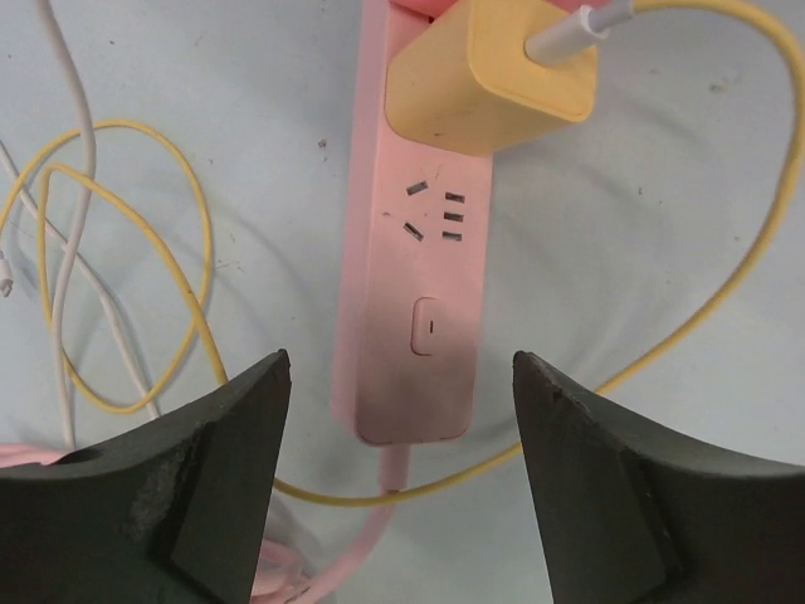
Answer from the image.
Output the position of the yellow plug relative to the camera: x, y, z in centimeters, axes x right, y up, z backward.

(1.5, 5.0, -11.9)

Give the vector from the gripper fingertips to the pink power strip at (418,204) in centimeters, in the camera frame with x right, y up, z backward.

(0.7, 4.7, -0.4)

